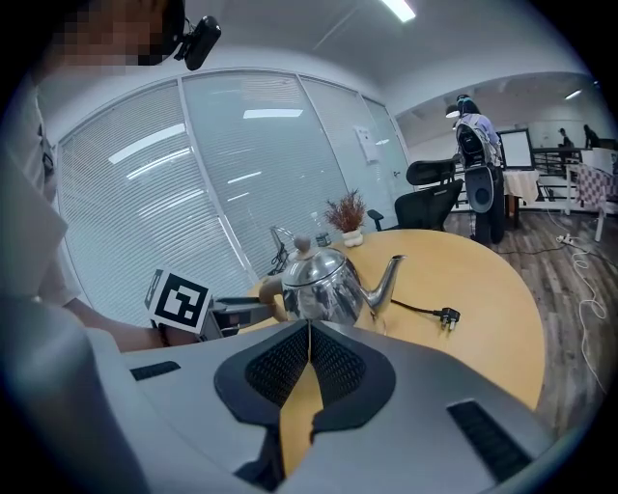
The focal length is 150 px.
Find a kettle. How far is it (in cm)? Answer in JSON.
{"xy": [321, 287], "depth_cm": 16.5}
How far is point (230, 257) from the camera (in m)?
0.806
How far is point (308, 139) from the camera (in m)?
1.051
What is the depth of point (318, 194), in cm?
111.9
